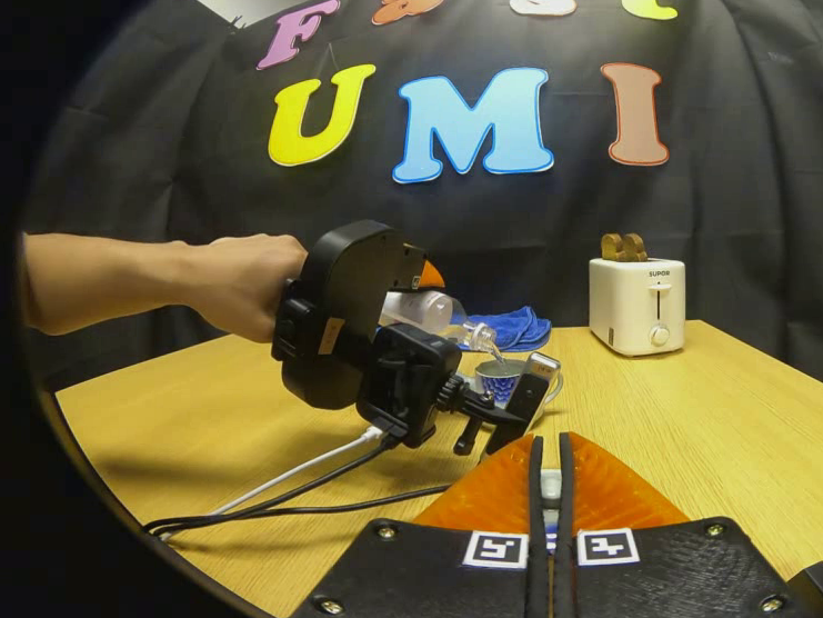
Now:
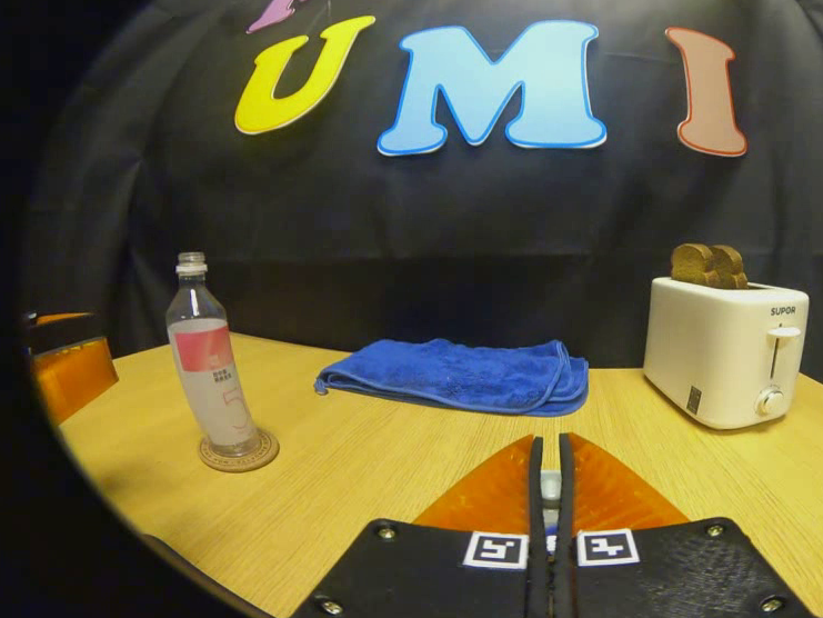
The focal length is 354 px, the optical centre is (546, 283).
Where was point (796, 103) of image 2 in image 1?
[716, 114]
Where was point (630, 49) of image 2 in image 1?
[573, 87]
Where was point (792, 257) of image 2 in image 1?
[708, 238]
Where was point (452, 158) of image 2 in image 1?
[447, 183]
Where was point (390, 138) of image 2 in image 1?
[401, 170]
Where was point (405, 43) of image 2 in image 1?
[403, 92]
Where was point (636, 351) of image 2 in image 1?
[585, 314]
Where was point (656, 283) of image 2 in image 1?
[591, 263]
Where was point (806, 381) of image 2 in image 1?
[707, 328]
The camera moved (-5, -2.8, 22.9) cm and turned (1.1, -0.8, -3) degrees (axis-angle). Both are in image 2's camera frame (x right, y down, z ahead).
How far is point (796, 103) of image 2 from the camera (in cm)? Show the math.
Same point in image 1: (716, 114)
Lens distortion: too large to triangulate
Depth ≈ 49.8 cm
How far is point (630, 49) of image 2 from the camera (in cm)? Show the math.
Same point in image 1: (573, 87)
Lens distortion: too large to triangulate
Depth ≈ 48.9 cm
